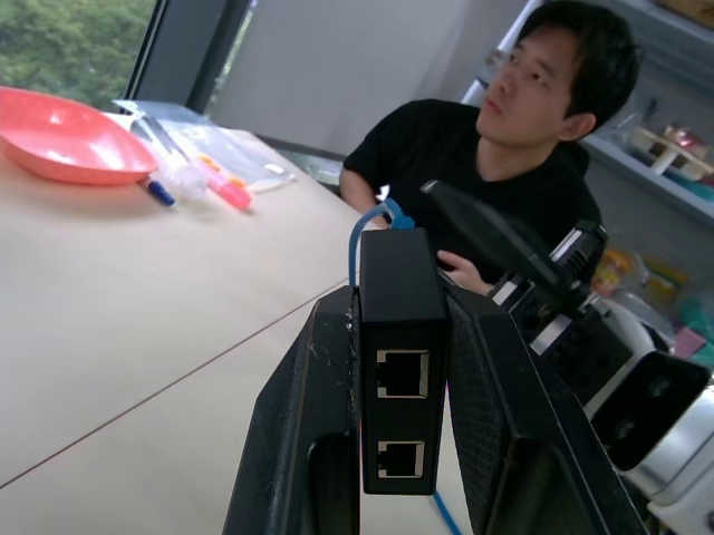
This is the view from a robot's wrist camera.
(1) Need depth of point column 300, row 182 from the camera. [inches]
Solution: 27.5 inches
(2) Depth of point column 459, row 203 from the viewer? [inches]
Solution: 5.2 inches
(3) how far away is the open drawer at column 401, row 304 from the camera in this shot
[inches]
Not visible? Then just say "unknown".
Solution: unknown
